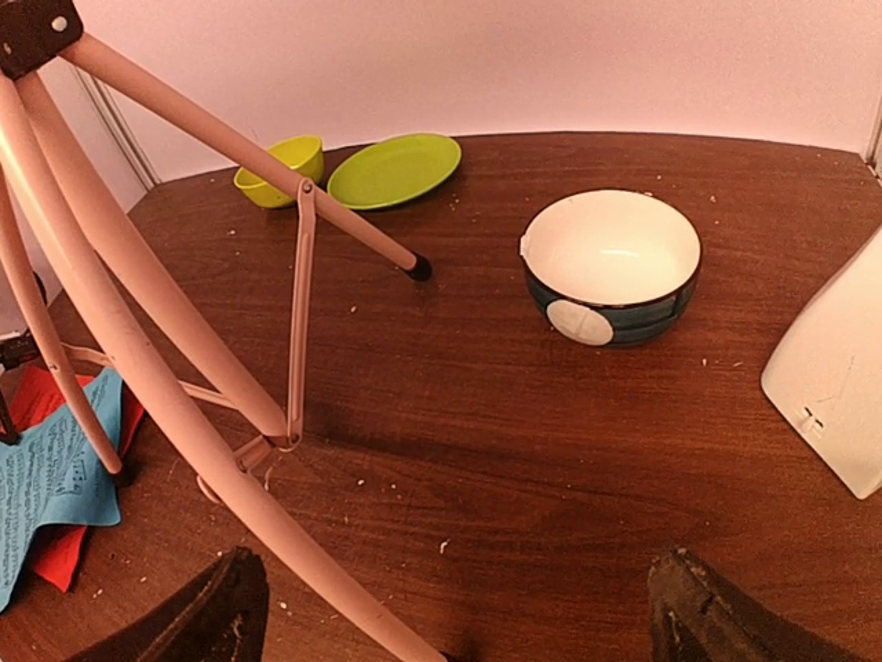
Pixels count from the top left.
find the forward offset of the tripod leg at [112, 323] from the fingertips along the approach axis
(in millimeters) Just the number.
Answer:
35
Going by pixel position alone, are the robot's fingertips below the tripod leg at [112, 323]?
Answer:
yes
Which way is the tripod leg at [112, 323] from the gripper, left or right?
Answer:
left
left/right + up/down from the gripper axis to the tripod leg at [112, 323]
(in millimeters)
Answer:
94 to the left / 46 up
